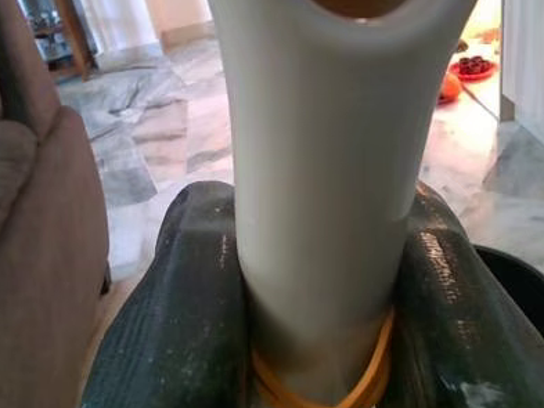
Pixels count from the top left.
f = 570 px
I need to know which is nearer the camera, point <536, 44> or point <361, 329>. Reply in plain English. -> That would be point <361, 329>.
What distance is point <343, 275> from the camera at? Reply in plain English. -> Around 6.3 centimetres.
Of point <40, 83> and point <512, 314>, which has the smaller depth? Reply in plain English. -> I'd say point <512, 314>.
